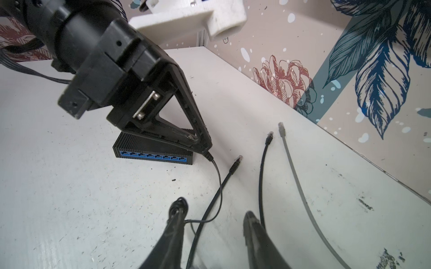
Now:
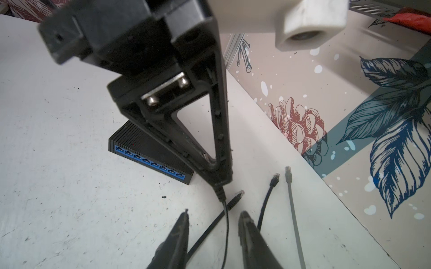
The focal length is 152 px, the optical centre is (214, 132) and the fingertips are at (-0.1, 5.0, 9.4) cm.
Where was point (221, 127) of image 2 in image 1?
[192, 114]
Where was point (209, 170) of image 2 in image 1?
[195, 144]
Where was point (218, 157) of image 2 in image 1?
[198, 133]
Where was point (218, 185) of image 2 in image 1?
[204, 151]
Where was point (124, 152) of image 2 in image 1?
[129, 154]
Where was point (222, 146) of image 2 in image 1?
[197, 126]
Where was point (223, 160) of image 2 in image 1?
[201, 135]
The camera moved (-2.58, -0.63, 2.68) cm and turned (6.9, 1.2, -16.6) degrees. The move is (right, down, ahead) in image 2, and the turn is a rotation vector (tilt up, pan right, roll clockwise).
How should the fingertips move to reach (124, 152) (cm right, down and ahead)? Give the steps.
Match in image 1: (129, 154)
Lens distortion: small
Without the rotation = (129, 154) rotated by (-6.9, -1.2, 16.6) degrees = (118, 147)
Disparity in x = 118 - 124 = -6 px, too small to triangulate
Estimated depth: about 24.2 cm
Right of the camera = (x - centre x) * depth / focal length = (124 - 214) * 24.2 / 152 = -14.3 cm
Down from the camera = (y - centre y) * depth / focal length = (152 - 132) * 24.2 / 152 = 3.2 cm
From the fingertips = (right, down, depth) - fingertips = (-14.3, 3.2, 24.2) - (-0.1, 5.0, 9.4) = (-14.2, -1.8, 14.8) cm
Between the fingers? no
